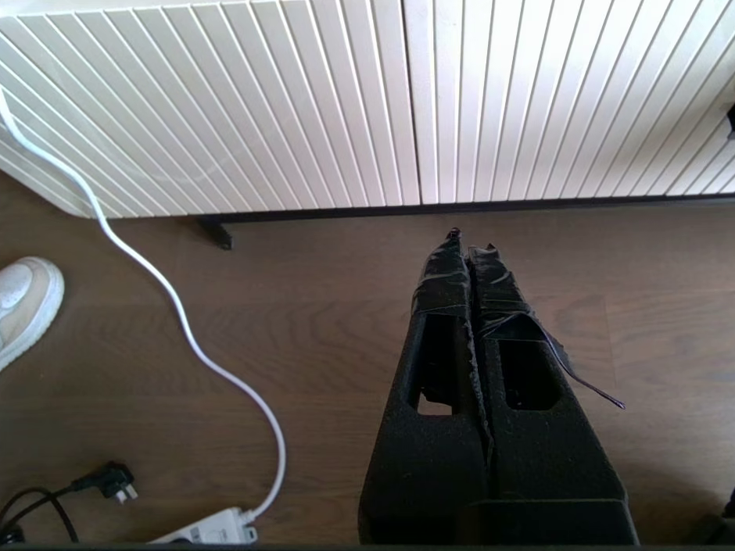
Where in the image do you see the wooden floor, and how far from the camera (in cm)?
[303, 307], 74.2 cm

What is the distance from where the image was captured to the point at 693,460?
590 mm

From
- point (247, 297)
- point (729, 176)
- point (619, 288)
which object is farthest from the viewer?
point (247, 297)

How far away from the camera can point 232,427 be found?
696 mm

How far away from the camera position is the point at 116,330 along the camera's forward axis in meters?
0.773

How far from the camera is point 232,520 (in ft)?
2.085

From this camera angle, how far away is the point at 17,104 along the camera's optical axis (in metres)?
0.475

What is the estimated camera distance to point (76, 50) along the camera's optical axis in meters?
0.413

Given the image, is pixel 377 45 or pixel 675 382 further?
pixel 675 382

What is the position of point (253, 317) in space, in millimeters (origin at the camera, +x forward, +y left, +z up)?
(747, 161, -61)

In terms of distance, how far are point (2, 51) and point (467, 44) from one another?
1.177ft

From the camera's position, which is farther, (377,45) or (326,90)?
(326,90)

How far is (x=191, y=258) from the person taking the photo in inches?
31.35

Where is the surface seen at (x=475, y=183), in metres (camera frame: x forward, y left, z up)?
(0.577, -0.125, 0.106)

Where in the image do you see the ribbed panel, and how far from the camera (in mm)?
(383, 95), 447 mm

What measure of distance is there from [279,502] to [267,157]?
426 mm

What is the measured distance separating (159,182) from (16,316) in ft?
1.108

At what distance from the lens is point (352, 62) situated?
0.411 metres
